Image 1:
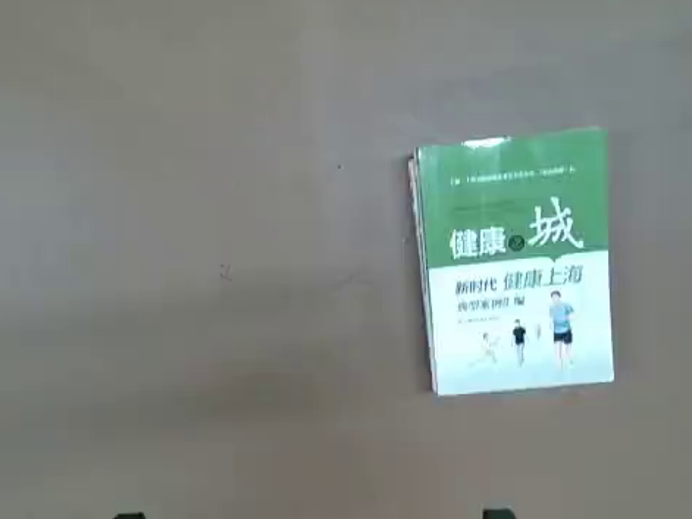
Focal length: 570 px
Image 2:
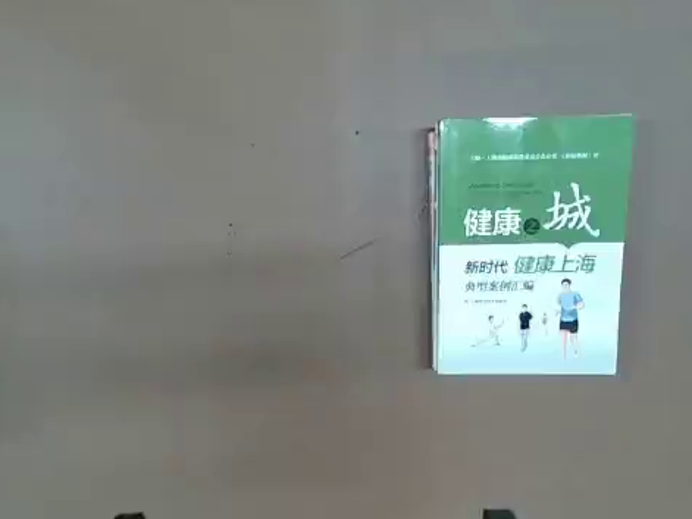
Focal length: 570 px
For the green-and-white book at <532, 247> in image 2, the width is seven inches.
